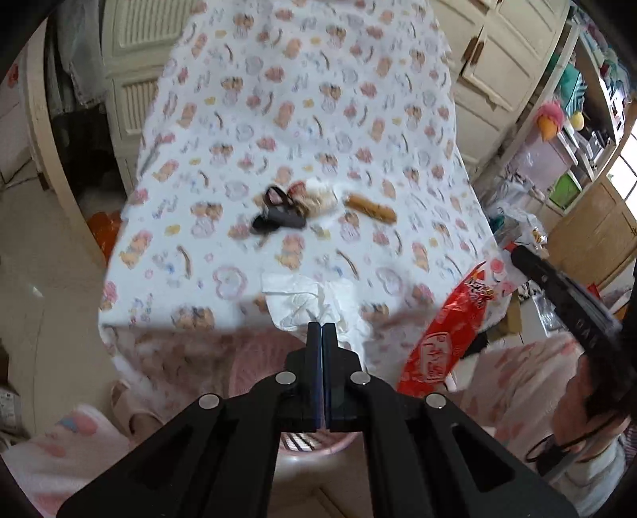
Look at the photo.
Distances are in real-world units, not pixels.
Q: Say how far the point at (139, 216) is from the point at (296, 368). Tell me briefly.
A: About 10.0 inches apart.
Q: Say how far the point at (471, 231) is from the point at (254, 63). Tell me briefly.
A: About 19.0 inches apart.
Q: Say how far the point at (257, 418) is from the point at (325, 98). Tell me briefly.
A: About 17.0 inches apart.
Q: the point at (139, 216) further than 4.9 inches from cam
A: yes
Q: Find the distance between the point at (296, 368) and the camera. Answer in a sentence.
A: The point at (296, 368) sits about 3.4 inches away.
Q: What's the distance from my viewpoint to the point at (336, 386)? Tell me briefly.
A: Estimated at 3.0 inches.
